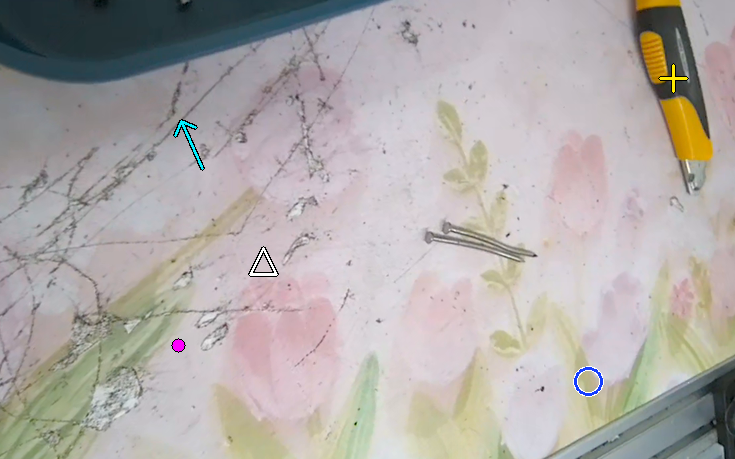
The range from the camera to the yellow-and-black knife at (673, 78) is 0.369 meters.
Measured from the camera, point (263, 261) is 0.277 meters away.
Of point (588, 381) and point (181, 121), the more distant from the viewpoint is point (588, 381).
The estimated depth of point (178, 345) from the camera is 0.262 meters.
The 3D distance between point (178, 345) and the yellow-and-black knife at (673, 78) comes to 0.359 meters.
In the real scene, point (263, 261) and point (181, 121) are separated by 0.073 meters, point to point.
